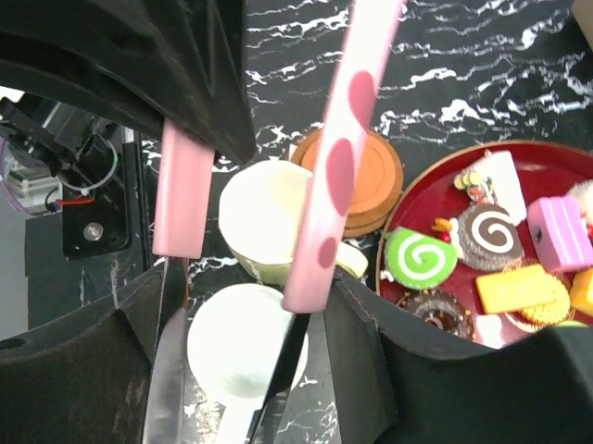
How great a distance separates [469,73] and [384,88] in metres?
0.10

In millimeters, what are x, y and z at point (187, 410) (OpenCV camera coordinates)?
(-97, 168, 349)

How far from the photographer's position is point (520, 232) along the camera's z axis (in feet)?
1.33

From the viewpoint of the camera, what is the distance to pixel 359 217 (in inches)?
14.79

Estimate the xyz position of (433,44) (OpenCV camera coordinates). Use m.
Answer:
(0.163, -0.212, 0.493)

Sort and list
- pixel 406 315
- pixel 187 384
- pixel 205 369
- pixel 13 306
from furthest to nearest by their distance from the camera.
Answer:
1. pixel 13 306
2. pixel 187 384
3. pixel 205 369
4. pixel 406 315

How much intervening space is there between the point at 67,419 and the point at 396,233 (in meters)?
0.33

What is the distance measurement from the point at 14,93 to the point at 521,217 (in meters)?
0.45

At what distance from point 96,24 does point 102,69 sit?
0.065ft

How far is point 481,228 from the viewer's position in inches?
14.62

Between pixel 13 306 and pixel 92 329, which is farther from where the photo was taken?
pixel 13 306

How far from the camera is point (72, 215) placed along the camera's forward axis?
0.41 meters

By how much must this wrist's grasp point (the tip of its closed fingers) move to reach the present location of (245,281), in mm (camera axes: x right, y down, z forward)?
(-32, 39, 243)

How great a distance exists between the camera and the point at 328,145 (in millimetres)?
95

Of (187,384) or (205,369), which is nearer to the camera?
(205,369)

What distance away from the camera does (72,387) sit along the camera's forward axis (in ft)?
0.21

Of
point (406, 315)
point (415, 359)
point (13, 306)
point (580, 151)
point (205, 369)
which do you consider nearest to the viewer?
point (415, 359)

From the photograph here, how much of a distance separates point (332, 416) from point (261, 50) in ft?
1.35

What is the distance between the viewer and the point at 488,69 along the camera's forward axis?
0.48m

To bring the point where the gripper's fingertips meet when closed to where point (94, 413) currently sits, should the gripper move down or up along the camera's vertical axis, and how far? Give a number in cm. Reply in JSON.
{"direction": "down", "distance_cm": 1.8}

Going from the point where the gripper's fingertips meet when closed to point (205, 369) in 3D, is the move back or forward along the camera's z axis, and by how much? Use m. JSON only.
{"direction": "forward", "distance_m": 0.131}

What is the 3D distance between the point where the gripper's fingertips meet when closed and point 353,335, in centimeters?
5.9

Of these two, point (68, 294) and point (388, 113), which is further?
point (388, 113)

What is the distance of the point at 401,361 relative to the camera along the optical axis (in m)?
0.07

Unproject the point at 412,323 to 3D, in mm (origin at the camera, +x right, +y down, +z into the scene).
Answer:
(26, 23, 91)

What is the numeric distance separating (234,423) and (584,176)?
1.341ft

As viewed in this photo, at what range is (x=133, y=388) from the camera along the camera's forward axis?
0.10 meters
